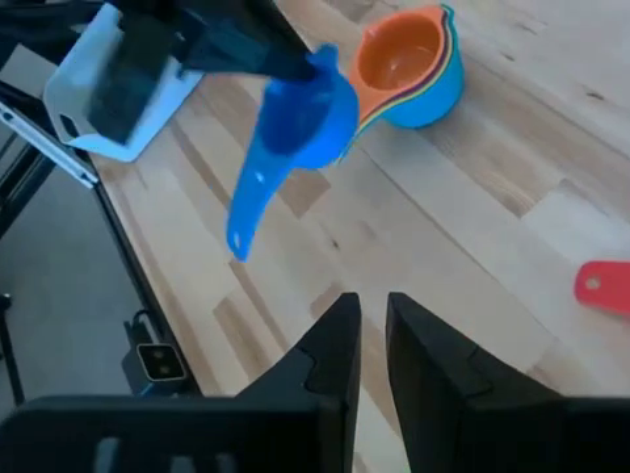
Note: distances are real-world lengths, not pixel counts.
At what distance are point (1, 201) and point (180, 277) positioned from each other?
1.408 feet

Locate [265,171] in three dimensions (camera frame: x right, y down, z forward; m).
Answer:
(-0.026, -0.035, 0.231)

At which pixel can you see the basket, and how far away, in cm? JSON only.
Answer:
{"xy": [76, 95], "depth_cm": 58.8}

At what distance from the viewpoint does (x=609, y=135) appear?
0.963ft

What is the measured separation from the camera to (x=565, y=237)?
292 mm

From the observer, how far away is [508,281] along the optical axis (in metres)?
0.30

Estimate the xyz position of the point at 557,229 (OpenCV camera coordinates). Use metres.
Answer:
(0.174, -0.005, 0.296)

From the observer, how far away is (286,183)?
0.43 m

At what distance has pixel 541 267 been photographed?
11.63 inches

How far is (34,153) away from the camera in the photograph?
2.225 ft

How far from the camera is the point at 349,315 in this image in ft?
0.29

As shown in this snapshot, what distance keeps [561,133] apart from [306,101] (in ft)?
0.67

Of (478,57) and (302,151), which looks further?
(478,57)

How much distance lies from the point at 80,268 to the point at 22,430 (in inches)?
87.51

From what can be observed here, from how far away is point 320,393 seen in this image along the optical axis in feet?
0.20

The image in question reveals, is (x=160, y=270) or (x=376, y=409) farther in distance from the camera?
(x=160, y=270)

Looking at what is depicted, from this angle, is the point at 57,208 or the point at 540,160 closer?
the point at 540,160

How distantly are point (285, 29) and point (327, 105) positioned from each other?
5.5 centimetres
